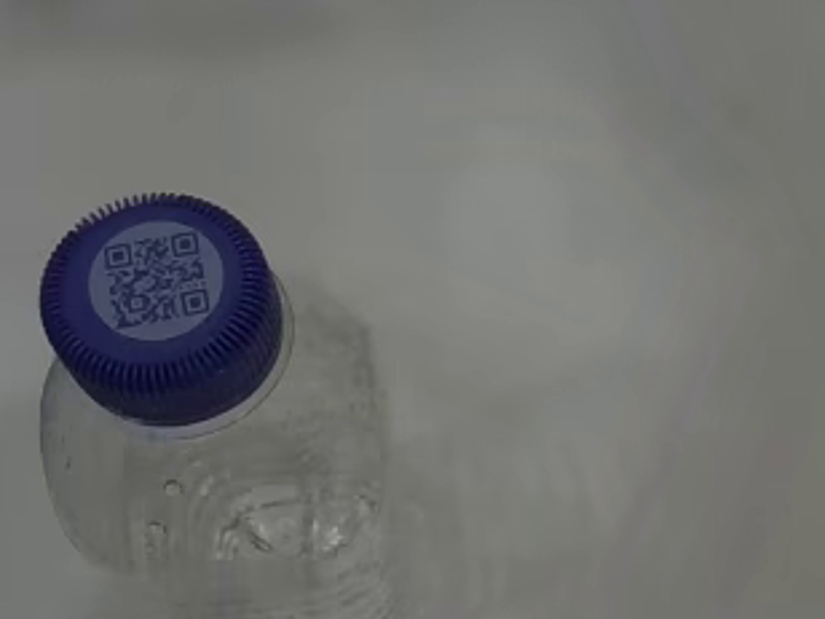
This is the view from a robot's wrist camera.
The way the purple cap at pixel (156,309) must go, vertically in the frame, to land at the plastic bottle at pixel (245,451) is down.
To be horizontally centred in the photo, the purple cap at pixel (156,309) would need to move right.
